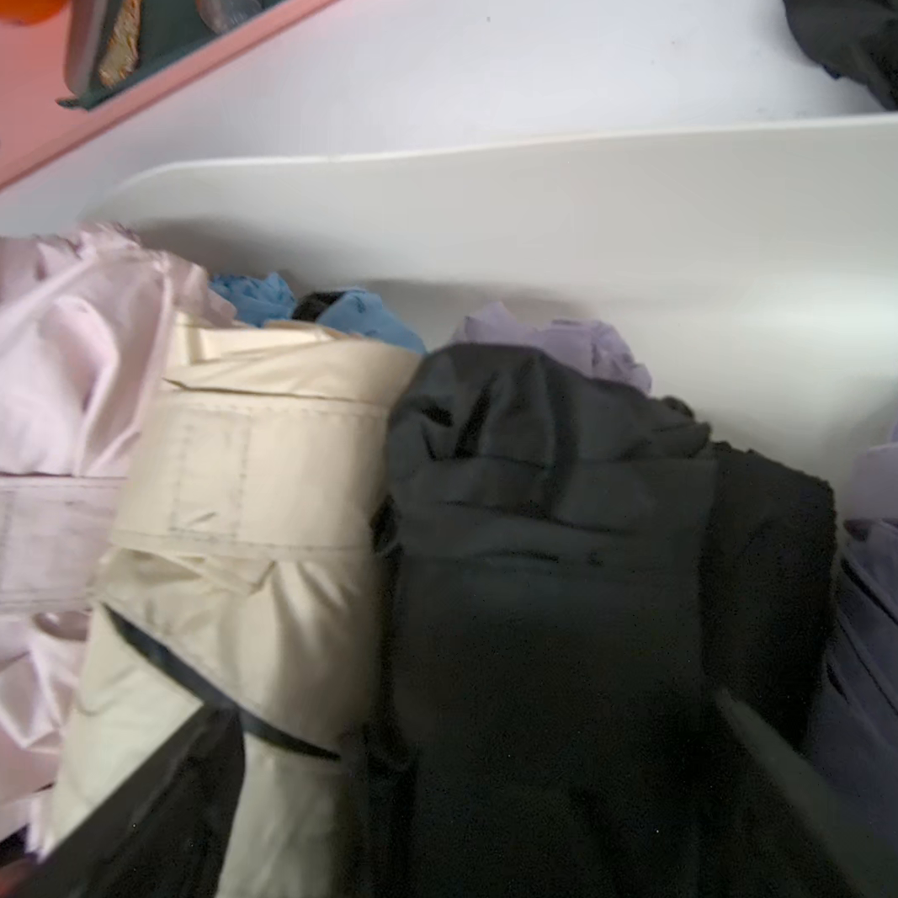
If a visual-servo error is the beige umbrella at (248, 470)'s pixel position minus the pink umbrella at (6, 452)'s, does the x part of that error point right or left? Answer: right
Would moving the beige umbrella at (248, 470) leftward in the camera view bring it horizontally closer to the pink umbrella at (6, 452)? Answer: yes
